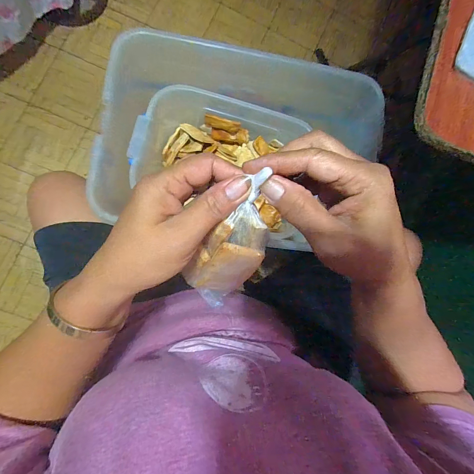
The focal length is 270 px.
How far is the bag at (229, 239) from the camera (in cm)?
21.8
